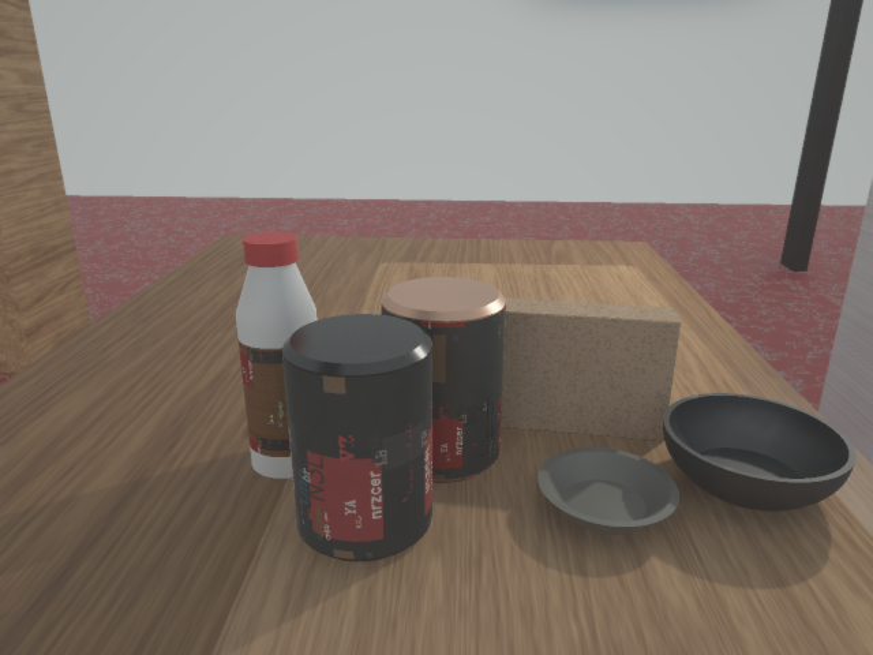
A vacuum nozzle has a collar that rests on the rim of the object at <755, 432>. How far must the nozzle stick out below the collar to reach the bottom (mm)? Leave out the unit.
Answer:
30
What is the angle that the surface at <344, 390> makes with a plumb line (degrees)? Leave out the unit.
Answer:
0
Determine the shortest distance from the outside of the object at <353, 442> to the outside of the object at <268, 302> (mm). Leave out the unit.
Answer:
25
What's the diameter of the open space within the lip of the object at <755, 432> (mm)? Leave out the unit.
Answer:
96
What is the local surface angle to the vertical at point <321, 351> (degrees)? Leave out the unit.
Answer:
90
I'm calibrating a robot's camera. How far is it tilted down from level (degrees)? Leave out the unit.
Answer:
21
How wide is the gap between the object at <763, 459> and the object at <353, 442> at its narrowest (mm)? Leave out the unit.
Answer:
141
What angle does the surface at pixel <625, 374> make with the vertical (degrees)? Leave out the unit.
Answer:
0
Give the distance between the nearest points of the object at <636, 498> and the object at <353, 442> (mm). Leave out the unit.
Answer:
60
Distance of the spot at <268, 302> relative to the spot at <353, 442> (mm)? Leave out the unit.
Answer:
107
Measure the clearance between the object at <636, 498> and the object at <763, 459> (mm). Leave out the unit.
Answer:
9
